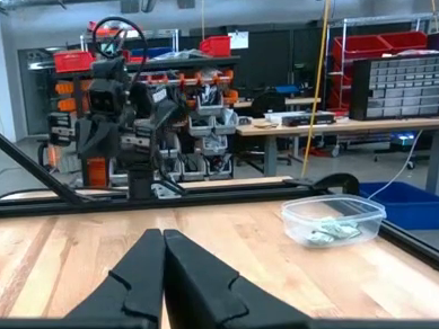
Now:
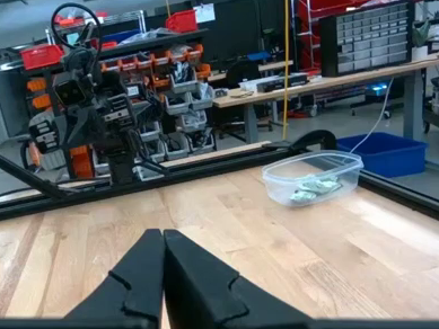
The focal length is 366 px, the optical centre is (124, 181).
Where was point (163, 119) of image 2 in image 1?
[182, 139]
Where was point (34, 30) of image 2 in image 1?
[69, 35]
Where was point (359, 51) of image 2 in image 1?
[390, 98]
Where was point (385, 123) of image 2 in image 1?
[408, 173]
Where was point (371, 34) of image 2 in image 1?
[405, 83]
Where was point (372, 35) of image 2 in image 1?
[406, 84]
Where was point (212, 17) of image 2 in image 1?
[246, 45]
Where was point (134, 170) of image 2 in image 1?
[153, 187]
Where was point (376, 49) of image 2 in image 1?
[408, 98]
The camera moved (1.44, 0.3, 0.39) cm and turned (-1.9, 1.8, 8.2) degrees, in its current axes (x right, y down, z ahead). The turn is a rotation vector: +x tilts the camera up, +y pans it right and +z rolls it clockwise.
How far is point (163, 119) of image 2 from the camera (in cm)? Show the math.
Same point in image 1: (182, 139)
Lens distortion: small
Corrected for the turn = (182, 139) rotated by (1.9, -1.8, -8.2) degrees = (163, 120)
Parallax in y = 120 - 119 = 1 px, too small to triangulate
Depth ≈ 231.6 cm
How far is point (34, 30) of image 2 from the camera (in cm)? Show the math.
Same point in image 1: (69, 35)
Lens distortion: small
Corrected for the turn = (69, 35) rotated by (1.9, -1.8, -8.2) degrees = (35, 30)
Parallax in x = 35 - 34 = 1 px, too small to triangulate
Depth ≈ 484.6 cm
